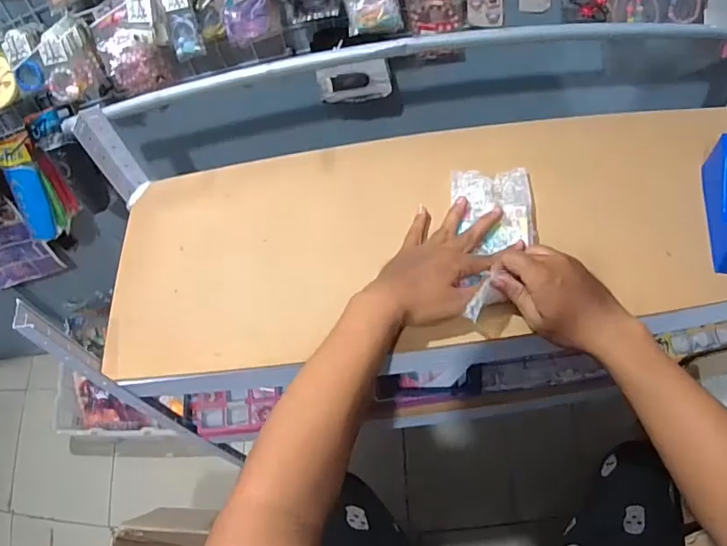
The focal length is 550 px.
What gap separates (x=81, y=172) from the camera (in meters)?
0.848

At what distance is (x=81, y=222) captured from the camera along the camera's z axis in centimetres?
106.5

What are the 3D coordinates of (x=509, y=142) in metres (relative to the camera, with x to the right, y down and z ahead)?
(0.181, -0.164, 0.657)

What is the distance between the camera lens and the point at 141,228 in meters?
0.699

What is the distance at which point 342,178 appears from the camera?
679 millimetres

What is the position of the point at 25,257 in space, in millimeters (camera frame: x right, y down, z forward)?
(-793, -39, 1109)

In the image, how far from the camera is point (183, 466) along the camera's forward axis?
4.288ft

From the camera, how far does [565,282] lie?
0.466 m

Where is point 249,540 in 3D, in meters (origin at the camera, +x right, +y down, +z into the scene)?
(-0.081, 0.181, 0.338)

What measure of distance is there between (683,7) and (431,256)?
1.851 ft

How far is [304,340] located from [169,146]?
21.14 inches

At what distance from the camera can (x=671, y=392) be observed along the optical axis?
0.407 m

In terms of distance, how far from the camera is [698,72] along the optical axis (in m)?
0.725

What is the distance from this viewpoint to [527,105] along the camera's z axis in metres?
0.839

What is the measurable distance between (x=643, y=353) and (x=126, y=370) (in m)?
0.545

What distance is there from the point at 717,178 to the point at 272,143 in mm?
693
